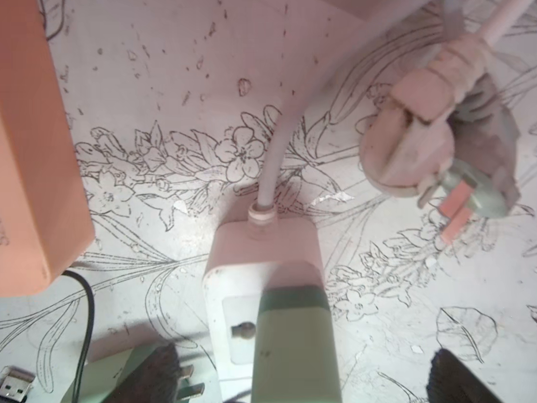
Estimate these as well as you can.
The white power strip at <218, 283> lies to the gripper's left.
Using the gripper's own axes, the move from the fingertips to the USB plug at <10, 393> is 15.7cm to the left, 8.4cm down and 4.5cm forward.
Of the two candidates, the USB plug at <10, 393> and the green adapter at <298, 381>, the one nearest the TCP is the green adapter.
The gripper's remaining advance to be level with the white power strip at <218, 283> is 3.2cm.
